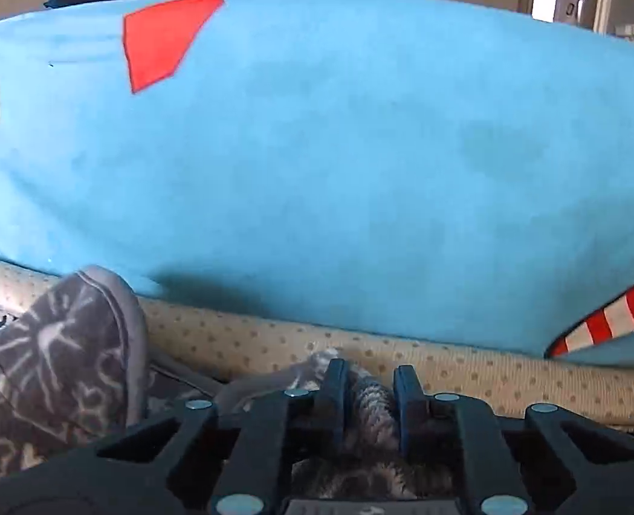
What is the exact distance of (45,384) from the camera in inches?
5.13

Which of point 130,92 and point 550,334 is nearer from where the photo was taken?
point 550,334

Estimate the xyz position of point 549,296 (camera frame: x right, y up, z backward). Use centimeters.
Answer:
(10.4, -1.7, -18.3)

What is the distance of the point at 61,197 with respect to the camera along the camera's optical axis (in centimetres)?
23.4

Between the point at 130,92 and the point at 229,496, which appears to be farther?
the point at 130,92

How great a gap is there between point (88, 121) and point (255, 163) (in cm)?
10.6

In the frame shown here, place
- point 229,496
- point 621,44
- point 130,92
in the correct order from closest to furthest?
point 229,496
point 621,44
point 130,92

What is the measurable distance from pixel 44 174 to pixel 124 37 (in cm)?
9.4

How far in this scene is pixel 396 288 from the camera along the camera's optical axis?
0.654 ft

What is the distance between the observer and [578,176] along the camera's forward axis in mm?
171

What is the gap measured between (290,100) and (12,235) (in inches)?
8.17

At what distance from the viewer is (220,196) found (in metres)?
0.210

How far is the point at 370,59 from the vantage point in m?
0.184

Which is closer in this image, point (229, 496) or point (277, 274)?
point (229, 496)

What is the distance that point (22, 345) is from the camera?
5.43 inches

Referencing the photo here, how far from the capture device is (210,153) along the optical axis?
20.7 cm

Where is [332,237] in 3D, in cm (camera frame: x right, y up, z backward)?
(0.7, 0.9, -20.2)

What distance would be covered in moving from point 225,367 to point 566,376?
153 mm

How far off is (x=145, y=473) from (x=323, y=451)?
1.50 inches

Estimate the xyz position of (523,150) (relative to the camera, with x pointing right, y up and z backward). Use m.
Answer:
(0.087, 0.047, -0.175)

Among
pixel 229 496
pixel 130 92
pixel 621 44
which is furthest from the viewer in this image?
pixel 130 92

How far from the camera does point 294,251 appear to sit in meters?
0.207

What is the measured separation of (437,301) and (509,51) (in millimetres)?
118
